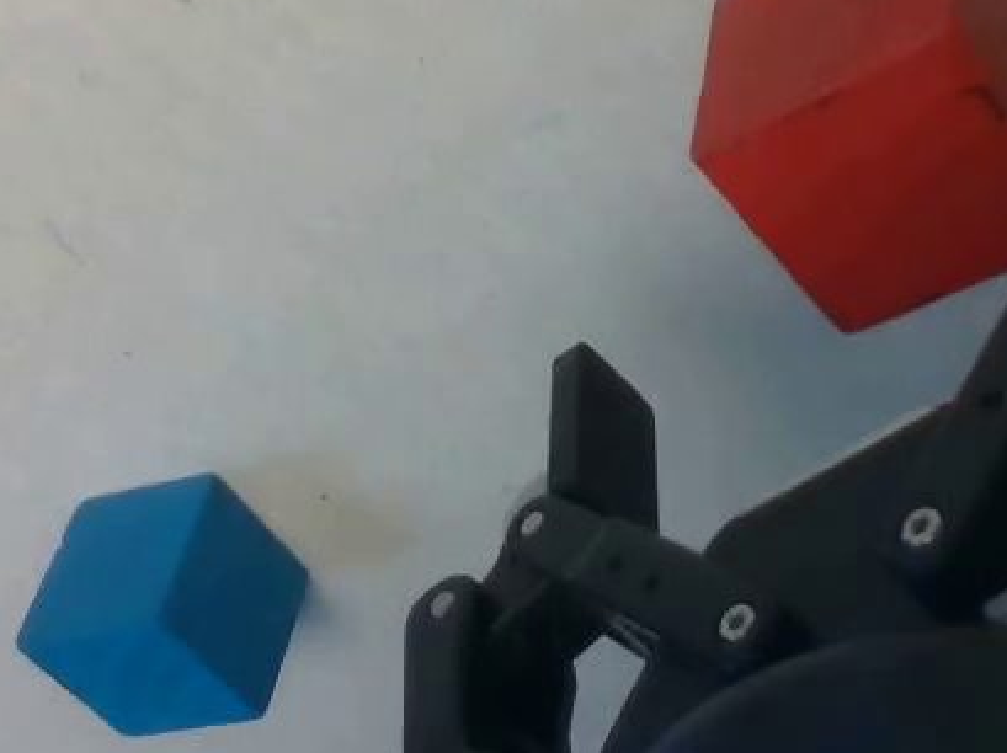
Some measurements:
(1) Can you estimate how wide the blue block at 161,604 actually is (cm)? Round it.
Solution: Approx. 7 centimetres.
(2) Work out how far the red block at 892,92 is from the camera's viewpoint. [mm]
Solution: Approx. 230 millimetres.
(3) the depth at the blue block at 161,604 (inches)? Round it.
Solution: Approx. 15 inches.
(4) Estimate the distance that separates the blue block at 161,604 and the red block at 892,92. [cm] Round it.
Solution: Approx. 24 centimetres.
